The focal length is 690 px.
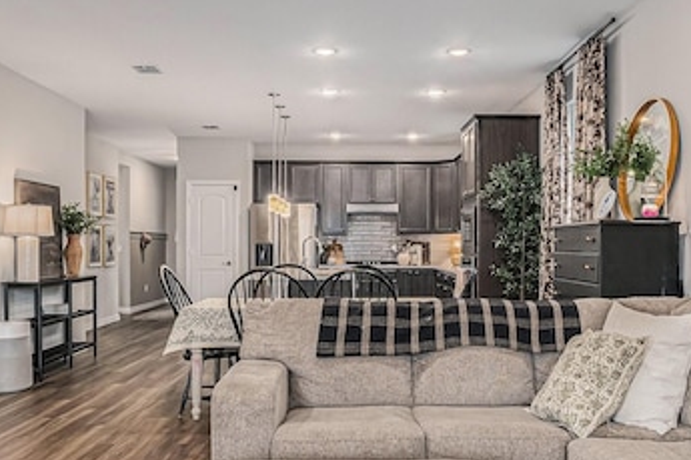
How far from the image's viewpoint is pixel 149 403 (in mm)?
5231

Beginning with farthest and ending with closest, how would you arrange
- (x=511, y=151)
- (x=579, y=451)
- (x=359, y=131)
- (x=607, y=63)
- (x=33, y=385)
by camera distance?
(x=359, y=131) → (x=511, y=151) → (x=33, y=385) → (x=607, y=63) → (x=579, y=451)

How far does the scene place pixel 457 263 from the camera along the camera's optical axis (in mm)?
9784

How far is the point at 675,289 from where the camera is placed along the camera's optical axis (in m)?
3.77

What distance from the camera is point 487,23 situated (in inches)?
189

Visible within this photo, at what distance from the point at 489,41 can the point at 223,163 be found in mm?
5680

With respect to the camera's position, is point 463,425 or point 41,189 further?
point 41,189

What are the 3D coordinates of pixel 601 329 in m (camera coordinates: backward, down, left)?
(-3.24, 0.47, -1.22)

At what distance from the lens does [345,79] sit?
21.3 ft

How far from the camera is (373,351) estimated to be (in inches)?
132

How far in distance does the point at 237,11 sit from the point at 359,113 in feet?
12.1

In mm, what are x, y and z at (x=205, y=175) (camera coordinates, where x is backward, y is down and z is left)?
(-10105, -804, 2031)

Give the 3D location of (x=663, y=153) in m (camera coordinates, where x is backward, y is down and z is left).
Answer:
(-3.96, -0.45, -1.86)

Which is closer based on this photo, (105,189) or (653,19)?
(653,19)

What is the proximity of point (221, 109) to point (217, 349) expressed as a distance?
3899 millimetres

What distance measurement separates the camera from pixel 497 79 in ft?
21.2

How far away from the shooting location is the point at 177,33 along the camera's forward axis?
5082 millimetres

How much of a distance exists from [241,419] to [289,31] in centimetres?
314

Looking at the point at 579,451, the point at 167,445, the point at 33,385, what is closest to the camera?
the point at 579,451

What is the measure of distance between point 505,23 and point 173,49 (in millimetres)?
2591

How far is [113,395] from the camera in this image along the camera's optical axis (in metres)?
5.54

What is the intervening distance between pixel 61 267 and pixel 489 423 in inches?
218

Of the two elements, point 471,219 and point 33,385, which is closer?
point 33,385
